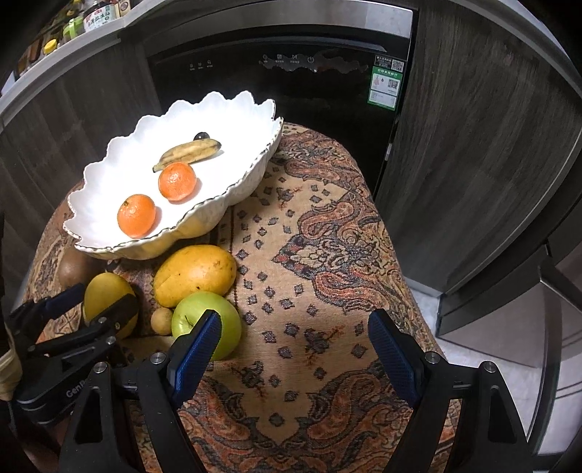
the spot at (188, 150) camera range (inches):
9.7
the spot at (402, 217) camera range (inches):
17.6
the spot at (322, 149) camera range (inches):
10.9
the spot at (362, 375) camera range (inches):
5.4
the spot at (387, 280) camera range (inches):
7.6
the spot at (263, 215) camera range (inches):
8.7
